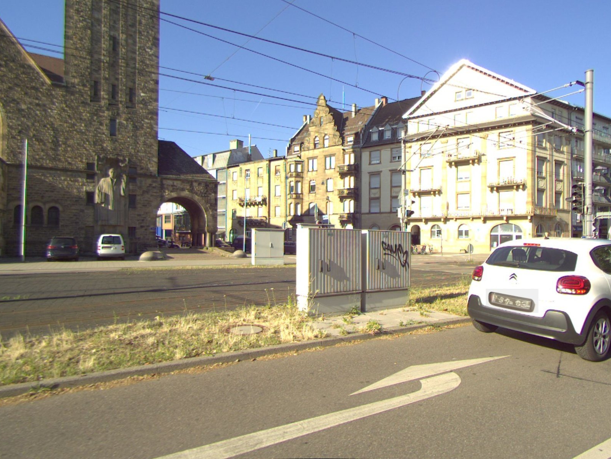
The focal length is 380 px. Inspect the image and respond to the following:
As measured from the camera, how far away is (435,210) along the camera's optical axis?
50.3m

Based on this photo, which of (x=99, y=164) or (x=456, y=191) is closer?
(x=99, y=164)

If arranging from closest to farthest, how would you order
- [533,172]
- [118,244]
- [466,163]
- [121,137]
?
[118,244] < [121,137] < [533,172] < [466,163]

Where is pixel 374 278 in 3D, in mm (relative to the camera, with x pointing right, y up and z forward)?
(1285, -869, 6873)

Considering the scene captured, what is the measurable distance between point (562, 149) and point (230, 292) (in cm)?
5328

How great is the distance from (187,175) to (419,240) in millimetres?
31673

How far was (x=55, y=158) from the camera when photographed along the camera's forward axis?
3072 centimetres

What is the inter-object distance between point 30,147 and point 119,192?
22.1ft

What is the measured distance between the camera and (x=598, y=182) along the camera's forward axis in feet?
173

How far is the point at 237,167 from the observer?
242 ft

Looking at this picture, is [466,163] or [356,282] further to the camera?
[466,163]

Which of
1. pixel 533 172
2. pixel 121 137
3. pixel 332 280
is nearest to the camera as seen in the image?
pixel 332 280

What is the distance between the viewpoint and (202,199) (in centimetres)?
3611

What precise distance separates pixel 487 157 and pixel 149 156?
1530 inches

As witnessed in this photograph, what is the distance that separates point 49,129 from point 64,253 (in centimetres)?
1086

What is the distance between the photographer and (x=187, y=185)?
116ft

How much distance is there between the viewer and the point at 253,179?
70.4m

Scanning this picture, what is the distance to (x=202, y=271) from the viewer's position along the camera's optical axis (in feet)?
49.2

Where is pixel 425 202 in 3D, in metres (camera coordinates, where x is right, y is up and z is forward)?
(16.66, 3.55, 51.30)

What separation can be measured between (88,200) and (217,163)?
46635mm

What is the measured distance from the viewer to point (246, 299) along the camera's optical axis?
823 centimetres

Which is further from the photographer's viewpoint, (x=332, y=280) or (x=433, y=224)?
(x=433, y=224)

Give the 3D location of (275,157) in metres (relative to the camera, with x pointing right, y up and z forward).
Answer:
(-5.29, 12.34, 67.47)
